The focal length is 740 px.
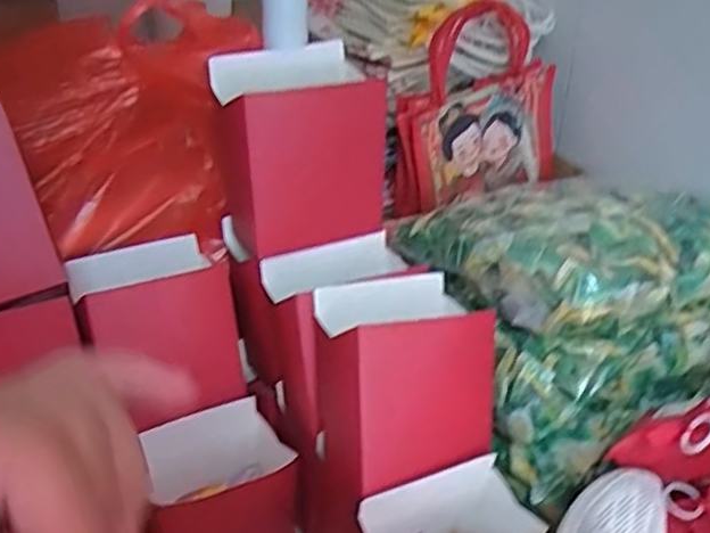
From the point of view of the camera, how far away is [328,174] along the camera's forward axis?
0.75 meters

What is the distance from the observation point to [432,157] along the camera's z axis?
104.4cm

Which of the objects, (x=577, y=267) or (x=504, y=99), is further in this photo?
(x=504, y=99)

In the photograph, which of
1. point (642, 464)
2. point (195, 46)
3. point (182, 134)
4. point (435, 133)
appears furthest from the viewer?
point (435, 133)

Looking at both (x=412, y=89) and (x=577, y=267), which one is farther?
(x=412, y=89)

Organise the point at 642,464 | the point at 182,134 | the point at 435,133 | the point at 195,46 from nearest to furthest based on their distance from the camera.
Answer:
1. the point at 642,464
2. the point at 195,46
3. the point at 182,134
4. the point at 435,133

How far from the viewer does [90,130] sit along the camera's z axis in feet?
2.51

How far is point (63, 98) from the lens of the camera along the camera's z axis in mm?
734

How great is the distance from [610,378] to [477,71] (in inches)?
21.29

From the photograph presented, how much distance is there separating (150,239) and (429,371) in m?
0.36

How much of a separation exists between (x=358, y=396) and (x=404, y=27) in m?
0.59

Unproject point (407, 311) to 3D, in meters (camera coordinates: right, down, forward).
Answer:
(0.054, 0.046, 0.769)

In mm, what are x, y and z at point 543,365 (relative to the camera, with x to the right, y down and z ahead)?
(200, 105, 798)

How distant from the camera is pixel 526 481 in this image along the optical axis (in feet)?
2.73

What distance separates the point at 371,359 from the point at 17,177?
1.172 feet

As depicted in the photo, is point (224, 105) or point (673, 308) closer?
point (224, 105)

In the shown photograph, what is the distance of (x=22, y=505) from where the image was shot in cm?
15.7

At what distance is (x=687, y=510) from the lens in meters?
0.73

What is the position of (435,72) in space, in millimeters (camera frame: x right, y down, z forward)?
(110, -265, 1022)

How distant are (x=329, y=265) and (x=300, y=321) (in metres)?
0.09

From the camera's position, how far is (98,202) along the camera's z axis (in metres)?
0.81

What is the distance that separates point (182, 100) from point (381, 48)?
378 millimetres

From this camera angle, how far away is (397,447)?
70.8 centimetres
